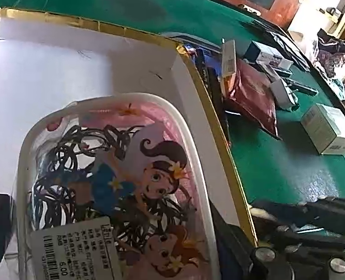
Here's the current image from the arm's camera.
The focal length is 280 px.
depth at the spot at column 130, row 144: 10 cm
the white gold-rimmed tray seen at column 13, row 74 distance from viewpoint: 24 cm
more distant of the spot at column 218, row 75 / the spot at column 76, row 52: the spot at column 218, row 75
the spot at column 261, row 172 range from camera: 31 cm
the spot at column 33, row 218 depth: 9 cm
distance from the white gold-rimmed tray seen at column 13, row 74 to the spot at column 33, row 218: 21 cm
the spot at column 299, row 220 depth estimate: 22 cm
